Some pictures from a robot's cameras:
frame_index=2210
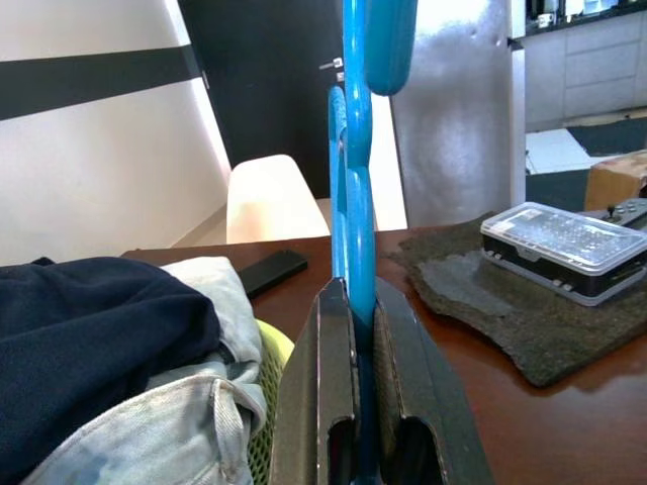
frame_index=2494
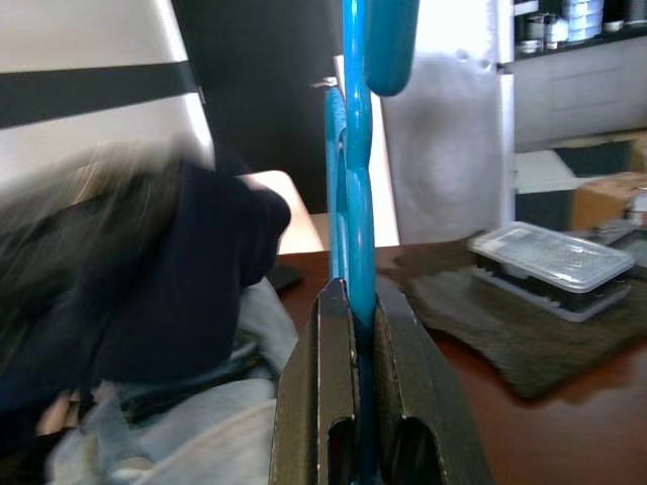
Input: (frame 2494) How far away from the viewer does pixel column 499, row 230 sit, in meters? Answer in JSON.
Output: {"value_m": 0.511}
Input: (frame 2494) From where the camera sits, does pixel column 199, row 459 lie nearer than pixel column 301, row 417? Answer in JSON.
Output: {"value": false}
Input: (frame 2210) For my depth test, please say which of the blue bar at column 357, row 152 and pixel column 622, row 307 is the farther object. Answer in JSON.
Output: {"value": "pixel column 622, row 307"}
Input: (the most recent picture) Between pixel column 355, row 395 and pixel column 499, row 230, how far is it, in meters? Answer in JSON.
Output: {"value_m": 0.492}
